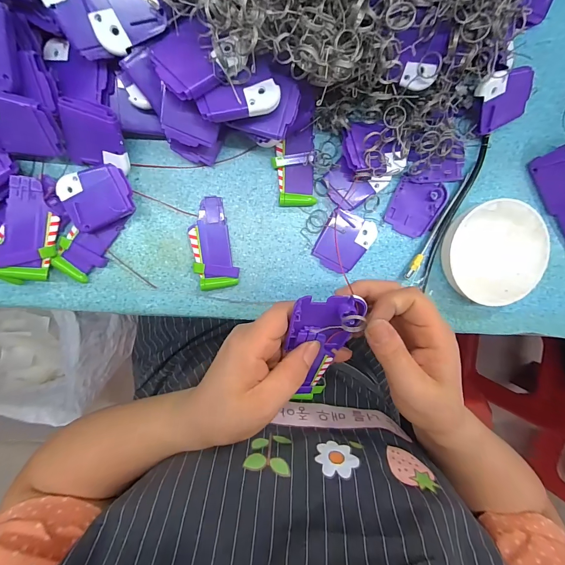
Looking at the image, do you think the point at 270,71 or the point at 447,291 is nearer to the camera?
the point at 270,71

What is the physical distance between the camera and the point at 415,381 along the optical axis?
0.224 m

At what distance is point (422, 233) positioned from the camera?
328mm

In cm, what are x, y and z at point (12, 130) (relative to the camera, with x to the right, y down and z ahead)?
(-22.5, -12.8, 26.4)

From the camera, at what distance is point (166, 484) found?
23.5 centimetres

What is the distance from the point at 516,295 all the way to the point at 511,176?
12.8 centimetres

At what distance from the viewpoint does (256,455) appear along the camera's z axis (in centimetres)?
25.1

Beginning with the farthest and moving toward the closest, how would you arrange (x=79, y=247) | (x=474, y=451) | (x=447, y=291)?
(x=447, y=291) > (x=79, y=247) > (x=474, y=451)

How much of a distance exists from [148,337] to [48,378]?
1.496ft

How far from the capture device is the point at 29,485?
0.953ft

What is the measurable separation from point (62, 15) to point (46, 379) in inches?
30.90

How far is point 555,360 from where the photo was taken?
2.281 feet

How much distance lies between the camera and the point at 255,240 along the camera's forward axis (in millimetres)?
324

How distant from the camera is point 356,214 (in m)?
0.328

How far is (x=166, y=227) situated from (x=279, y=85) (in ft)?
0.549

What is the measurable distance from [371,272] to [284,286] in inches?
3.74

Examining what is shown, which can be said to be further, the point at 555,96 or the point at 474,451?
the point at 555,96

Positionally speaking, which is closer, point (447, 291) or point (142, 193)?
point (142, 193)

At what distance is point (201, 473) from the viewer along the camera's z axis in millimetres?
238

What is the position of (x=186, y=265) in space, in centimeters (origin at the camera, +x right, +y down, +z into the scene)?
(-9.7, -1.9, 32.3)

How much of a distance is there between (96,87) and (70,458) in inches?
12.46

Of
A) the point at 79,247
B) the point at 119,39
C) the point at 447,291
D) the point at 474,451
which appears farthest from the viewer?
the point at 447,291

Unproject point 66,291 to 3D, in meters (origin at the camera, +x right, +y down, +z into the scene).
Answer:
(-0.213, 0.008, 0.318)
